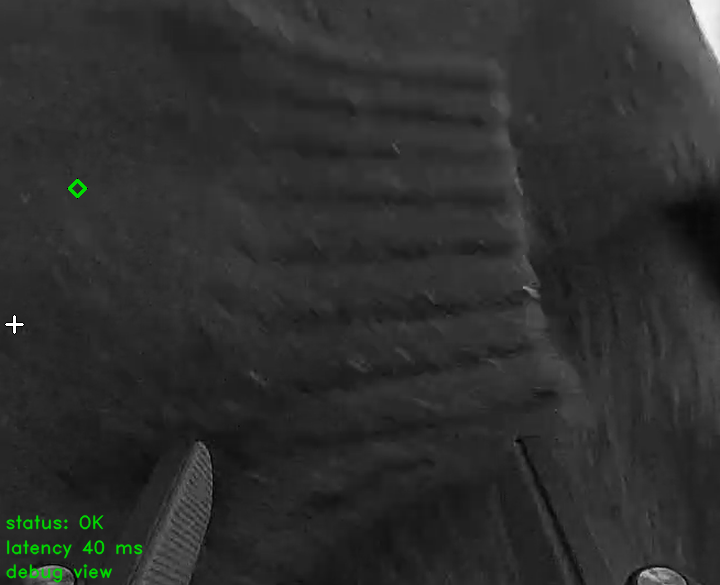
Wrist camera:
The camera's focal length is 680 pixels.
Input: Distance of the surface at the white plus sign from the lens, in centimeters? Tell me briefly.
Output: Maybe 12.6 centimeters.
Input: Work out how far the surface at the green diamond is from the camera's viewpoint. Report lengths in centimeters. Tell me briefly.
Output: 13.5 centimeters from the camera.
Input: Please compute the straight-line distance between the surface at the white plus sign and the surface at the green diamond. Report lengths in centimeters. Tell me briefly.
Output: 3.2 centimeters or so.
